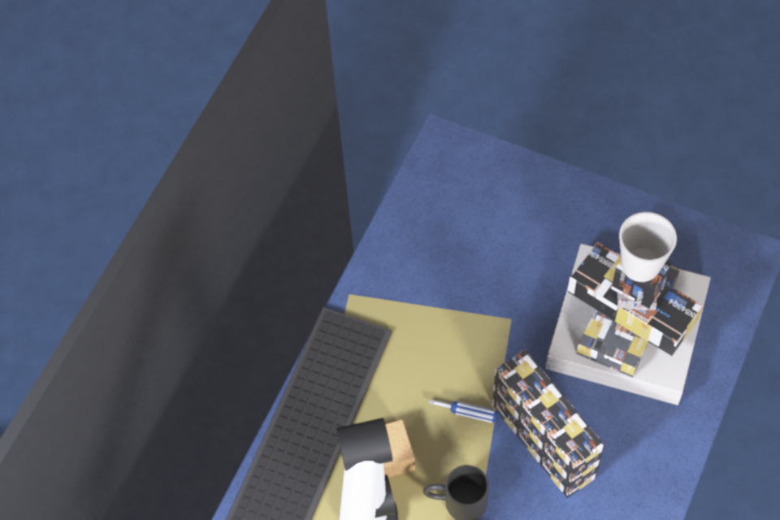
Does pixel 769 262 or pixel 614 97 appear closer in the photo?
pixel 769 262

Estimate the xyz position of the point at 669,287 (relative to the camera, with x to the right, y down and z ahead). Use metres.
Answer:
(0.461, 0.045, 2.450)

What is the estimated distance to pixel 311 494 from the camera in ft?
7.988

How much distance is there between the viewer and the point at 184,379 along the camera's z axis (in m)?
2.693

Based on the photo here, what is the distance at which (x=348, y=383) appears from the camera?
99.59 inches

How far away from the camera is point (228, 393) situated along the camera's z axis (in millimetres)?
2976

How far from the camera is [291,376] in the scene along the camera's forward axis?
2.541 metres

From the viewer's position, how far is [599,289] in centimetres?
245.2

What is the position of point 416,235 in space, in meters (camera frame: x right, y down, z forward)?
(0.048, -0.045, 2.680)

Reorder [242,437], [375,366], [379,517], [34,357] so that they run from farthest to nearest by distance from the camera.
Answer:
[34,357]
[242,437]
[375,366]
[379,517]

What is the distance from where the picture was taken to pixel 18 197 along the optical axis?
12.128 feet

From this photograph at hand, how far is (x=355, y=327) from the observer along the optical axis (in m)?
2.576

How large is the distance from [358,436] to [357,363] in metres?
0.488

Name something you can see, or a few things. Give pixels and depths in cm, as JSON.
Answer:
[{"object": "box", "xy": [643, 322], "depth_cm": 242.3}, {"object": "keyboard", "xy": [311, 420], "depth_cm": 250.0}]

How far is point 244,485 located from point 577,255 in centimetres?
71.7

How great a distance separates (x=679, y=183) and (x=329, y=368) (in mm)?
1432

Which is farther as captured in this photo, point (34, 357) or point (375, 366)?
point (34, 357)

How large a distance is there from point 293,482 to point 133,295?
413mm
